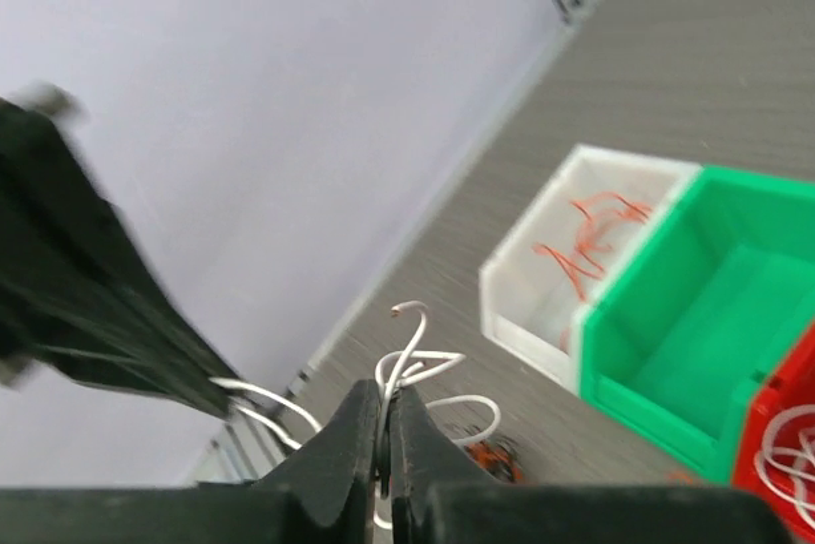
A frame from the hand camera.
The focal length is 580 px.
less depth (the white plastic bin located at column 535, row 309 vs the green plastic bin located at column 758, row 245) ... the green plastic bin
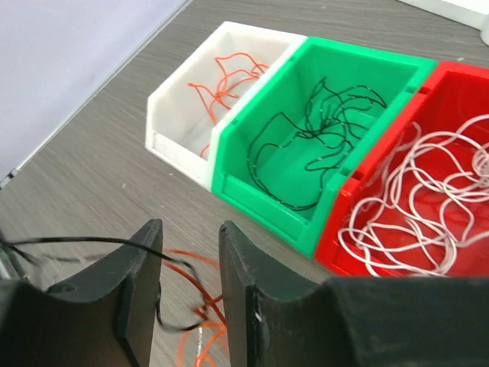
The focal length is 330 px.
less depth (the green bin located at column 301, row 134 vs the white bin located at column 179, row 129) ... the green bin
